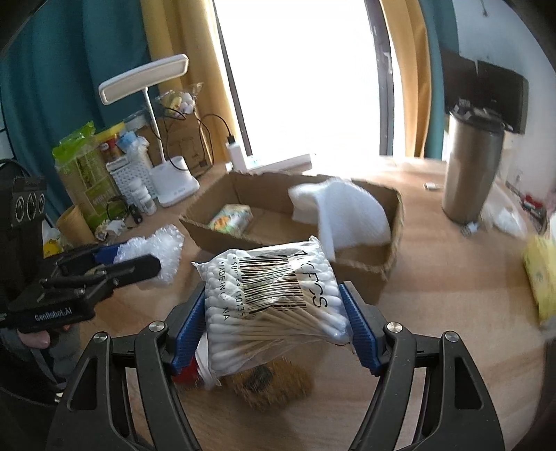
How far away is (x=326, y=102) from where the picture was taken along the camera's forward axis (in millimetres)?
1046

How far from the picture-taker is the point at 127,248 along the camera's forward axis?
0.539 ft

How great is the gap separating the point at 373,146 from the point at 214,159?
40.14 inches

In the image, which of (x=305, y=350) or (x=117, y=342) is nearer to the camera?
(x=117, y=342)

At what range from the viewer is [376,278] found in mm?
152

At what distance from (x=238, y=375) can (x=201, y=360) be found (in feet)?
0.112

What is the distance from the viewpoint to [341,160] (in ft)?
1.472

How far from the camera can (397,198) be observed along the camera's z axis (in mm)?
216

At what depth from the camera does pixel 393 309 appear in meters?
0.183

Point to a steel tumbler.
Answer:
(469,173)

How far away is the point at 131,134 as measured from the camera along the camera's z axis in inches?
15.23

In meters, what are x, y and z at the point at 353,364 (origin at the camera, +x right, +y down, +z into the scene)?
(0.072, 0.124, 0.155)

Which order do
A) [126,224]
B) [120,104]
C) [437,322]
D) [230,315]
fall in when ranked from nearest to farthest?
[230,315], [437,322], [126,224], [120,104]

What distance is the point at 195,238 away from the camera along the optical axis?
11.38 inches

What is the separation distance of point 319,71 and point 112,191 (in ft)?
3.685

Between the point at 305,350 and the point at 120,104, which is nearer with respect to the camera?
the point at 305,350

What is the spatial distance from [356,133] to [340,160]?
87.5 cm

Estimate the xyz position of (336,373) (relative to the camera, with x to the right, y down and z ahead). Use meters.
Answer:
(0.055, 0.130, 0.152)
